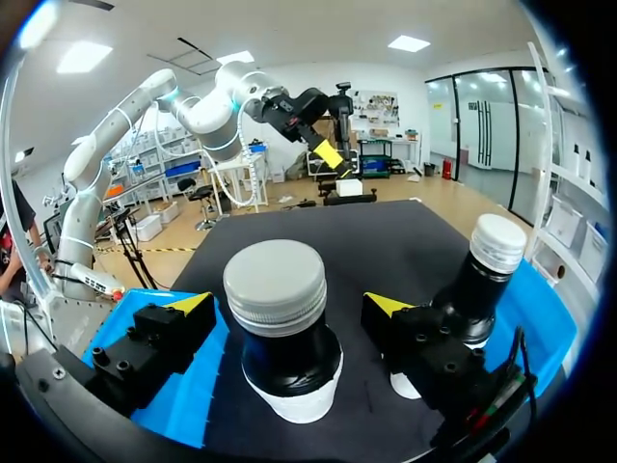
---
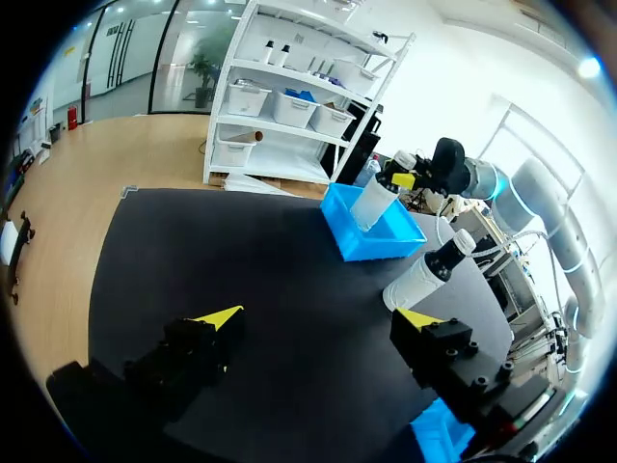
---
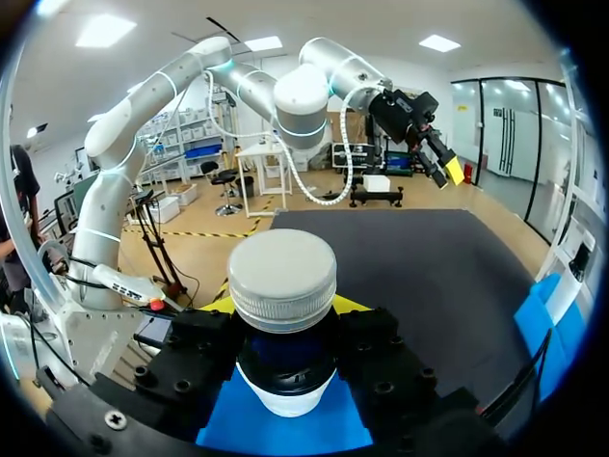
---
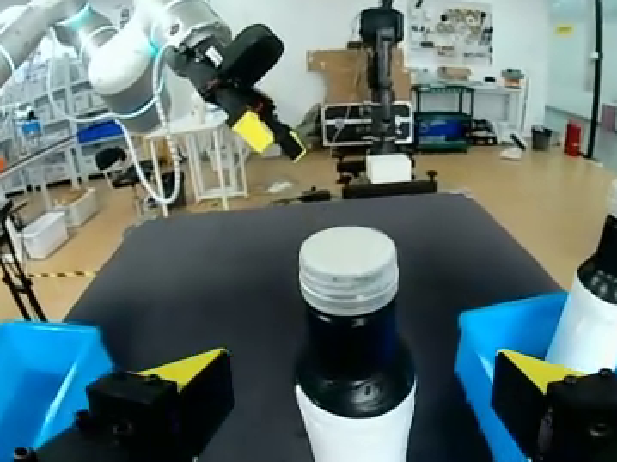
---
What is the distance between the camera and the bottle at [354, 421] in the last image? 0.15 m.
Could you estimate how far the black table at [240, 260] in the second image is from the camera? 0.31 m.
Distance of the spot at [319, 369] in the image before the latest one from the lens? 0.08 m.
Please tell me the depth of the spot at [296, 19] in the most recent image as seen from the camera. 3.75 m.
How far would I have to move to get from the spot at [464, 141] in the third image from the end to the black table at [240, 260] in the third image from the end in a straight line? 3.43 m.
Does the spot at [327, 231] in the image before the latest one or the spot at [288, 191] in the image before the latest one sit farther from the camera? The spot at [288, 191] in the image before the latest one.
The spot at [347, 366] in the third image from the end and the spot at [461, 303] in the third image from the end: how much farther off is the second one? 0.22 m.
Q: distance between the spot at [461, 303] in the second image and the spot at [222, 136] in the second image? 1.70 m.
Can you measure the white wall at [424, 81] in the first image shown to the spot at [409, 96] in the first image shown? 0.69 m.
